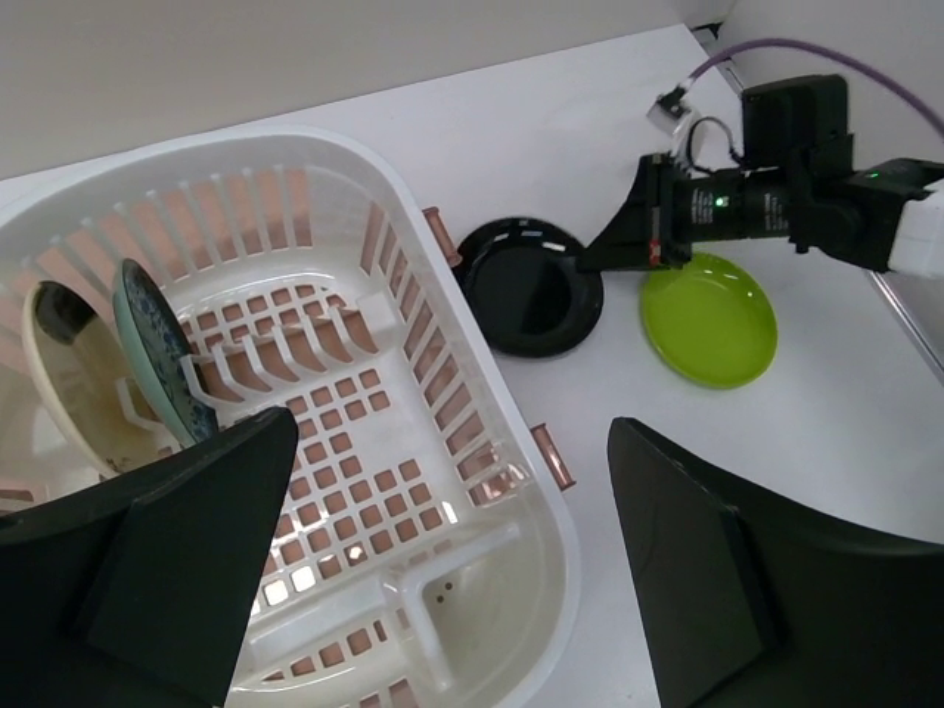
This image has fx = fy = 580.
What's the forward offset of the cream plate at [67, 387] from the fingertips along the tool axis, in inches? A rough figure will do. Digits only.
5
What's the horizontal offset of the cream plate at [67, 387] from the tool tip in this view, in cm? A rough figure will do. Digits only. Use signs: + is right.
-24
